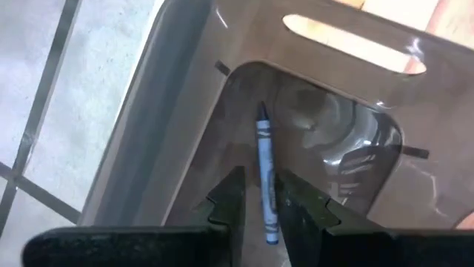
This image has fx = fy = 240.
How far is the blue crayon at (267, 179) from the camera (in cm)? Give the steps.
Physical size: about 9.3 cm
Endpoints: (261, 102), (272, 244)
Apparent size = sqrt((272 - 261)^2 + (244 - 102)^2) = 142 px
Depth = focal length * physical size / apparent size = 240 * 9.3 / 142 = 15.7 cm
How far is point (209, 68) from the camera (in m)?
0.169
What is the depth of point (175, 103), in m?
0.175
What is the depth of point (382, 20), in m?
0.147
